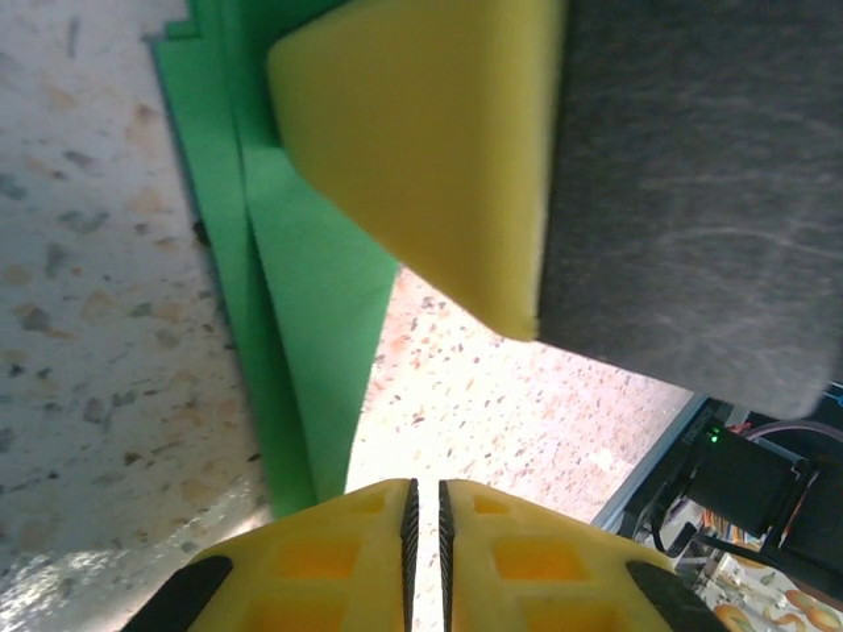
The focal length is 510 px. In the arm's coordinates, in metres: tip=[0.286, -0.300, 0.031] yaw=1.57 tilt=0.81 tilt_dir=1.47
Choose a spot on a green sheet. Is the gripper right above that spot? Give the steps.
Green sheet: at (306, 282)
Where the gripper would land: (357, 446)
Error right in the picture ≈ -0.008 m
Error up in the picture ≈ 0.042 m
Picture right, in the arm's axes = (cos(yaw), sin(yaw)) = (cos(1.57), sin(1.57)) = (0.001, 1.000)
Picture up, in the arm's axes = (-sin(yaw), cos(yaw)) = (-1.000, 0.001)
Move = error right * picture right + error up * picture up = -0.008 * (0.001, 1.000) + 0.042 * (-1.000, 0.001) = (-0.042, -0.008) m
Goal = tip + move = (0.286, -0.300) + (-0.042, -0.008) = (0.244, -0.308) m
Length of the move = sqrt((-0.042)^2 + (-0.008)^2) = 0.043 m
Lined up (within 0.02 m)? 0.043 >= 0.02, so no
